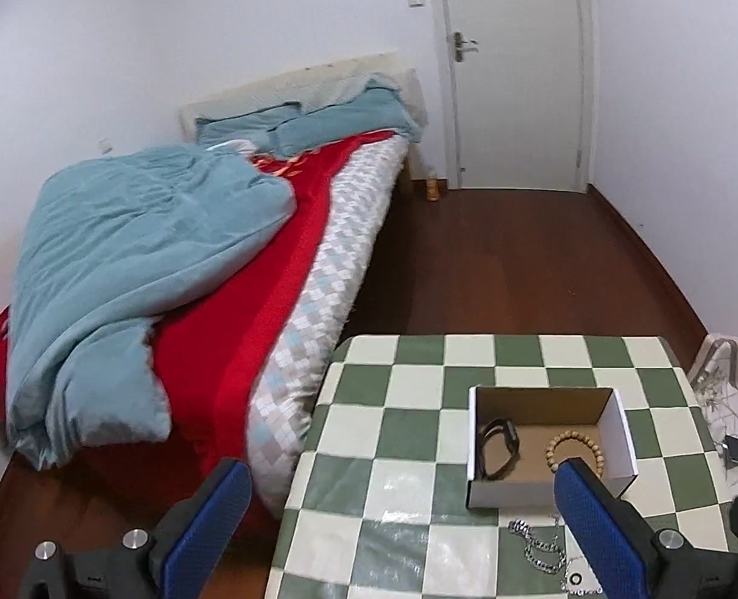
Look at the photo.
Pixel (355,56) sits deeper in the scene than pixel (147,233), by 117 centimetres.
Pixel (346,211) sits deeper in the scene than pixel (596,378), by 56 centimetres.
Pixel (411,84) sits deeper in the scene than pixel (286,481), by 145 centimetres.
The distance between the lens and pixel (143,398) is 45 centimetres.
The distance separating pixel (411,84) and pixel (143,398) is roughly 211 centimetres.
